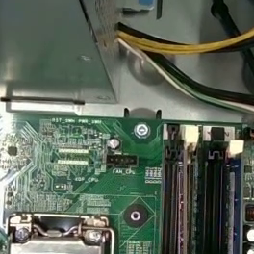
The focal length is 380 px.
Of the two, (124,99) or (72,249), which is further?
(124,99)

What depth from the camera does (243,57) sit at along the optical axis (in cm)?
21.0

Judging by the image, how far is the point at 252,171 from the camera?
0.190 m

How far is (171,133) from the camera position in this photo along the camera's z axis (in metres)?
0.188

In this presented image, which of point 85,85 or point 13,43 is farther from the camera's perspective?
point 85,85

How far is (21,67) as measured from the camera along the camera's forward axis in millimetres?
151

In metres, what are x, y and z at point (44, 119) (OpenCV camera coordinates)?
(-0.041, -0.003, 0.199)

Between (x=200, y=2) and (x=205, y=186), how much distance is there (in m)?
0.104

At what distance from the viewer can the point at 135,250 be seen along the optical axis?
0.187m

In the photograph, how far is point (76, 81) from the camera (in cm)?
16.5

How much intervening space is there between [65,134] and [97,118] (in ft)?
0.059

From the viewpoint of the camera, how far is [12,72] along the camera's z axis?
0.158 meters

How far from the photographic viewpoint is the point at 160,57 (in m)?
0.189

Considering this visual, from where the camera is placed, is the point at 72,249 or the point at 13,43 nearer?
the point at 13,43

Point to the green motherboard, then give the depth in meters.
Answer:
[76, 160], 0.195 meters

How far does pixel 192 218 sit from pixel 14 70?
4.08 inches

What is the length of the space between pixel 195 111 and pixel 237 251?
0.258 ft

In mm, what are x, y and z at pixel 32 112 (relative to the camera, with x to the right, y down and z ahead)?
(-48, -7, 202)
